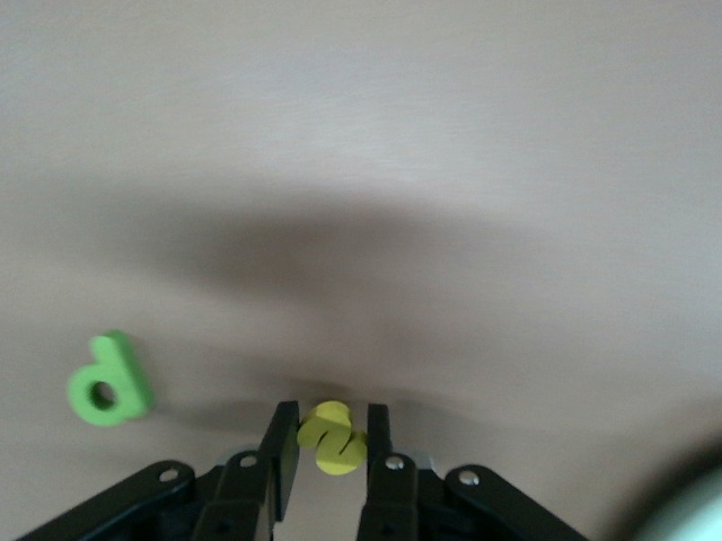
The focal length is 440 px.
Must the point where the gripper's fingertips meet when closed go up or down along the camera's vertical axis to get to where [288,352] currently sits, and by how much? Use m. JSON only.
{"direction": "up", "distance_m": 0.030}

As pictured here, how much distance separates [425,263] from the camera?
15.9cm

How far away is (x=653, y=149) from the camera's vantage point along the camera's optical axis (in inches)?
6.07

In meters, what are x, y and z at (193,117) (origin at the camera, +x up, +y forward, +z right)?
(0.053, 0.148, -0.058)

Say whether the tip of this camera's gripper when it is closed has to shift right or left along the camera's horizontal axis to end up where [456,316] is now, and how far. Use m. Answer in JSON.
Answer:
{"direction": "right", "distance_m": 0.045}

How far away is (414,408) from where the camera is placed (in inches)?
6.66

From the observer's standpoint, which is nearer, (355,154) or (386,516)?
(386,516)

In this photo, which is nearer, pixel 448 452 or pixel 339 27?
pixel 339 27

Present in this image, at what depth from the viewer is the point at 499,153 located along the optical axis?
15.3cm

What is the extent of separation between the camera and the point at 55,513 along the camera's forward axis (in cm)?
17.2

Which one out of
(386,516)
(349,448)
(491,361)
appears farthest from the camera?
(491,361)

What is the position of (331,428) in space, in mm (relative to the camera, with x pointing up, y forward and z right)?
(-52, 146, -11)

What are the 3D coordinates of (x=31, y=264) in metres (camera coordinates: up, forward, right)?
(0.003, 0.155, -0.119)

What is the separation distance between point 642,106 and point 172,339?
18.9 centimetres

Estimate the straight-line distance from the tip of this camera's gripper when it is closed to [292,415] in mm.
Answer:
25

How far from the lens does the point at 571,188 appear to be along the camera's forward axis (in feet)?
0.512

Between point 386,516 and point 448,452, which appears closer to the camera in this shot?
point 386,516

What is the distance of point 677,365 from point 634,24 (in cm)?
12.7

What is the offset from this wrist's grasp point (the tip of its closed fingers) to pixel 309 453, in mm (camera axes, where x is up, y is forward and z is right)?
(-11, 7, -10)

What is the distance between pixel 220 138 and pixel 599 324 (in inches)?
6.09

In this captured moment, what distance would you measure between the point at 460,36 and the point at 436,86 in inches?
0.70

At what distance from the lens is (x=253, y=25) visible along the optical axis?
143 mm

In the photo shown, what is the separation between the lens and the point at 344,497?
17.5cm

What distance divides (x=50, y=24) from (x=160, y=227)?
0.073 m

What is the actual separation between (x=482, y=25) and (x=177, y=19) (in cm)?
10.1

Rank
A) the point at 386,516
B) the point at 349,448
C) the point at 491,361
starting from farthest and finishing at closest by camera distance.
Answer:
the point at 491,361, the point at 349,448, the point at 386,516

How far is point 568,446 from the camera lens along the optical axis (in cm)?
17.4
